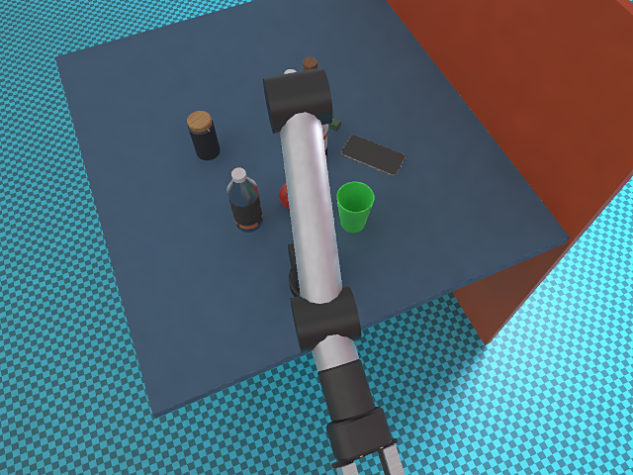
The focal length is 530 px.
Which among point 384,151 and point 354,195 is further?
point 384,151

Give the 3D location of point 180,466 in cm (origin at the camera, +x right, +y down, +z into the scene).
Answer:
(-43.4, 73.0, 169.2)

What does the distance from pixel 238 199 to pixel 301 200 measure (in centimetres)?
37.5

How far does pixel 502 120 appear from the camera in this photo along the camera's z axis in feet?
4.281

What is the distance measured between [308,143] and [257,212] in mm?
437

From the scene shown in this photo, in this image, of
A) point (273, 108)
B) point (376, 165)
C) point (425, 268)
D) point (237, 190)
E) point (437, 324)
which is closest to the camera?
point (273, 108)

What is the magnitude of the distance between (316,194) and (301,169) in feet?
0.139

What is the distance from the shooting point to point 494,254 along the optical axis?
1203mm

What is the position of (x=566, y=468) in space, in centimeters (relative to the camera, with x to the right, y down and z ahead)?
(79.1, 73.1, 167.9)

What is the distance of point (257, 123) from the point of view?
1403 millimetres

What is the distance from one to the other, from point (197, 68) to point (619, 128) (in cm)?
107.7

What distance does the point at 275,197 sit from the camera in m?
1.286

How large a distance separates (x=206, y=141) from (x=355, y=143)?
37.4 cm

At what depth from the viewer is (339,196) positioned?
3.867 feet

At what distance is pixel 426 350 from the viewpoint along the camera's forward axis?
187.2cm

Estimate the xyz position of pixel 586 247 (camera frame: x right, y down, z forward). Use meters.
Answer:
(1.051, 0.041, 2.069)

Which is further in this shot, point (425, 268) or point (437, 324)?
point (437, 324)

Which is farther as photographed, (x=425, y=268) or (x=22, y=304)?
(x=22, y=304)

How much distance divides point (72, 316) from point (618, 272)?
2.051m

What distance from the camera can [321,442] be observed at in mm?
1724

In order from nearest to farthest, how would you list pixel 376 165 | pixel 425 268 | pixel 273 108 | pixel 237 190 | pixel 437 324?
1. pixel 273 108
2. pixel 237 190
3. pixel 425 268
4. pixel 376 165
5. pixel 437 324

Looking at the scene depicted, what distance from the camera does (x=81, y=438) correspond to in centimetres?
173.6

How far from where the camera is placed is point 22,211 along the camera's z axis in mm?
2177
